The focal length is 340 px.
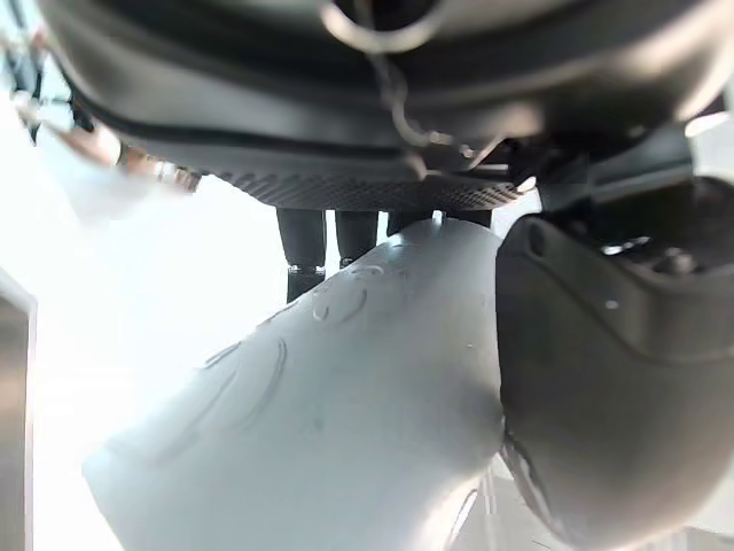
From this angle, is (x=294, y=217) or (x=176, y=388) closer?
(x=176, y=388)

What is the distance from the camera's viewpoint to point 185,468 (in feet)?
0.200

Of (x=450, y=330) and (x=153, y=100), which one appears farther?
(x=450, y=330)

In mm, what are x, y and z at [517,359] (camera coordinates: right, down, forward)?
(24, 12, 62)

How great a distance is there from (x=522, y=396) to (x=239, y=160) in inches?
2.54

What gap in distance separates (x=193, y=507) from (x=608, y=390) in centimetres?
6.8

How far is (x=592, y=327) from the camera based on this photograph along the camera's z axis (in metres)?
0.048

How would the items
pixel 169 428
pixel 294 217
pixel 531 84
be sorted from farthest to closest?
pixel 294 217
pixel 169 428
pixel 531 84

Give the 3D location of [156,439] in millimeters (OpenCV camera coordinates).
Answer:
(-43, 28, 66)

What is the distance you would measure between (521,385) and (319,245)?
9.3cm

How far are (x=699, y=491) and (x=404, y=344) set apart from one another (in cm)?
5.1

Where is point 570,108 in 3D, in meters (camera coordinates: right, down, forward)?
(0.025, -0.024, 0.045)

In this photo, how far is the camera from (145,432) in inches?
2.65

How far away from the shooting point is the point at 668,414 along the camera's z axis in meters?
0.046

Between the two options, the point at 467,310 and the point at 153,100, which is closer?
the point at 153,100

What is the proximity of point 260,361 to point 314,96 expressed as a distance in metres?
0.053

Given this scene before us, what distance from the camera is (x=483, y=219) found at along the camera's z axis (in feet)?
0.359

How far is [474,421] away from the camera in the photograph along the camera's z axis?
6.7cm

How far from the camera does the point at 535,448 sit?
0.207 ft

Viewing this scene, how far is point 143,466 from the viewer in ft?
0.205

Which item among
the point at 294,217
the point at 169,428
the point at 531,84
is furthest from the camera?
the point at 294,217

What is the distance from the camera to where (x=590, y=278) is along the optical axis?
1.85 inches

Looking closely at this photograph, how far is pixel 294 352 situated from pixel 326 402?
1.5 centimetres
